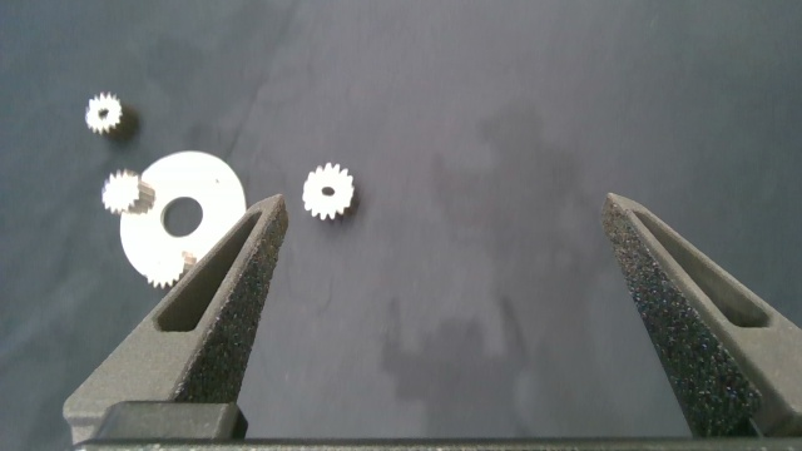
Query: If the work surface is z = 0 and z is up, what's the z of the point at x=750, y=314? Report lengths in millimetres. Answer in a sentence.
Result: Its height is 309mm.
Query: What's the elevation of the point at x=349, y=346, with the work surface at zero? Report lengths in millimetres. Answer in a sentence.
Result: It's 0mm up.
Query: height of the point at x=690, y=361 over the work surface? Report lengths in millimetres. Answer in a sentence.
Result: It's 306mm up.
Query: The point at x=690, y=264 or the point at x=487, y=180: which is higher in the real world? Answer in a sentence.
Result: The point at x=690, y=264 is higher.
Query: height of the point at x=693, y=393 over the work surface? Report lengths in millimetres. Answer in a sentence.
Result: It's 306mm up.
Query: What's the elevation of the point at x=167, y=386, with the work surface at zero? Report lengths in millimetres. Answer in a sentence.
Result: Its height is 334mm.
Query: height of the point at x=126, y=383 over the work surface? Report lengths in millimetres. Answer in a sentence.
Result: Its height is 335mm.
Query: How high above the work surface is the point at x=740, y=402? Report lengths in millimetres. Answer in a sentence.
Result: It's 319mm up.
